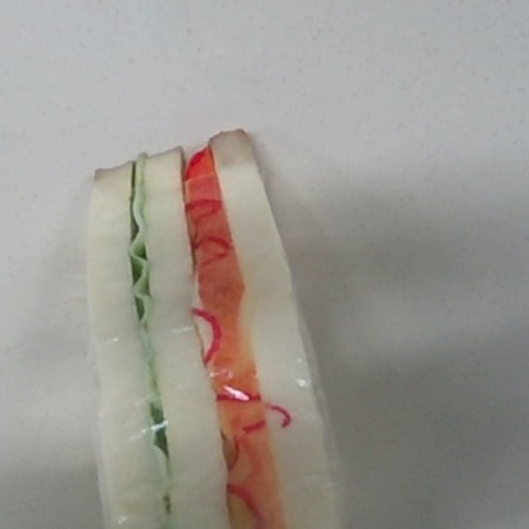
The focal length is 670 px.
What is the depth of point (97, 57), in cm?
18.4
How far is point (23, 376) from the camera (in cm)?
21.2
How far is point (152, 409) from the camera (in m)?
0.148
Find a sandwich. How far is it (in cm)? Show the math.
Pixel: (212, 430)
Opposite edges: (98, 463), (330, 438)
Apparent span = sqrt((330 - 98)^2 + (463 - 438)^2) = 233 px
True span ≈ 5.1 cm
Distance from the camera = focal length * true span / apparent span = 670 * 5.1 / 233 = 14.7 cm
